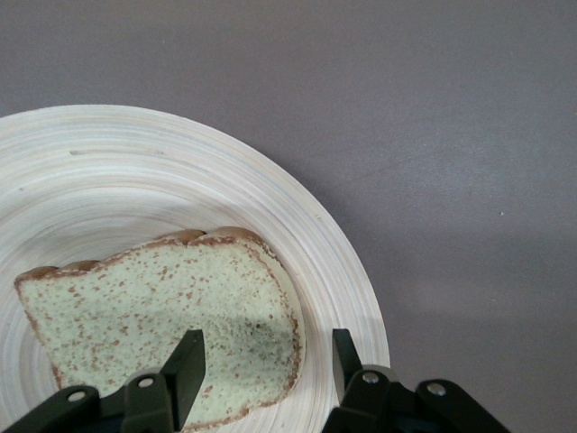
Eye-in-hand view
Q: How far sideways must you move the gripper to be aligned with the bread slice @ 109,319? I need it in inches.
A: Maybe 3.4 in left.
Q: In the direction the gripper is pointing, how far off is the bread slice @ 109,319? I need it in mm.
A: About 26 mm, forward only.
